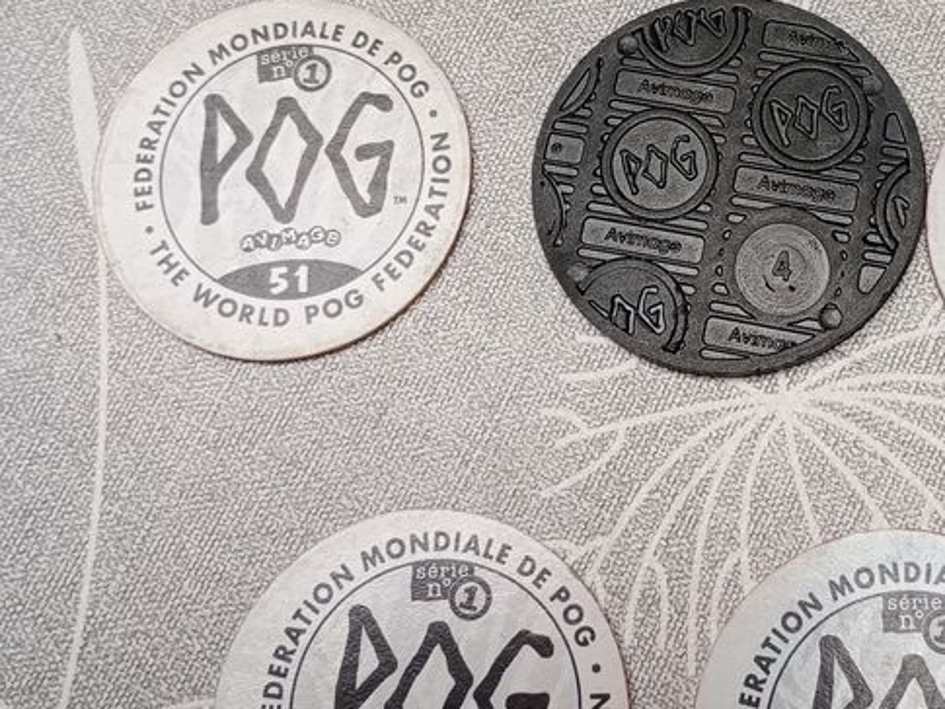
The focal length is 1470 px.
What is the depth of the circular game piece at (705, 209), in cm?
15.7
